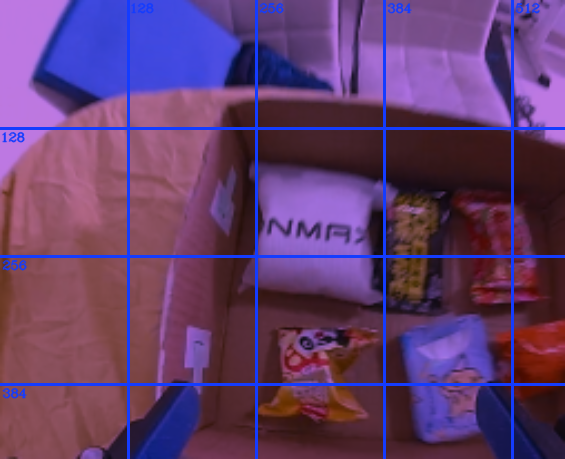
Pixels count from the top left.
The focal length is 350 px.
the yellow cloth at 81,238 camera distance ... 34 centimetres.
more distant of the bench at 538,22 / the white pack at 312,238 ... The bench.
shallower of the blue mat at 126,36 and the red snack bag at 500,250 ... The red snack bag.
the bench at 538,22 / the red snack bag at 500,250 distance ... 208 centimetres.
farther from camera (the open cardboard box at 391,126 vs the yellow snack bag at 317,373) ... The open cardboard box.
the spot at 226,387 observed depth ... 27 centimetres.
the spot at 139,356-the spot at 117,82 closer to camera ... The spot at 139,356.
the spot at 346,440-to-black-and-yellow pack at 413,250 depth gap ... 5 centimetres.
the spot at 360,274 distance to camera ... 25 centimetres.
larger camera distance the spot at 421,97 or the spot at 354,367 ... The spot at 421,97.
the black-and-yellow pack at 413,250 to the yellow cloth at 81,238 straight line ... 34 centimetres.
